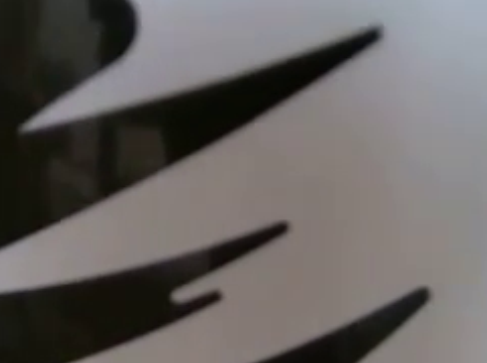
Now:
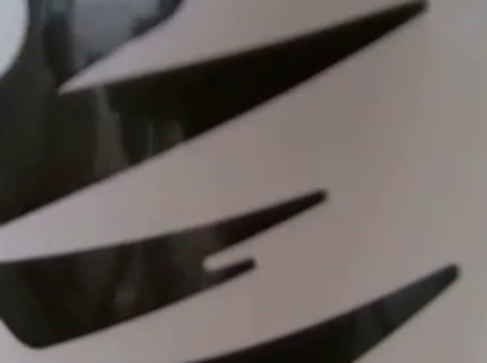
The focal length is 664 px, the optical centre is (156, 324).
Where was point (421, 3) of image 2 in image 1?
moved
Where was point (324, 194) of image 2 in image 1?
moved
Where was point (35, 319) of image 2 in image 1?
on the gripper
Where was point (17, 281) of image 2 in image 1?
on the gripper
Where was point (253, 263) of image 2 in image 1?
moved
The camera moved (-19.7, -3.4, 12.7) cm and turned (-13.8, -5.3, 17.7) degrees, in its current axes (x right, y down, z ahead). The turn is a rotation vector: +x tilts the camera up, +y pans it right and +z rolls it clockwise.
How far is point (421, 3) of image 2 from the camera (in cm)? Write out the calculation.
Same point in image 1: it moved, so can't triangulate
Depth by eye: about 4.3 cm
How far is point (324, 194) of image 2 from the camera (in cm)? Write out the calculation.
Same point in image 1: it moved, so can't triangulate
Depth by eye: about 4.8 cm
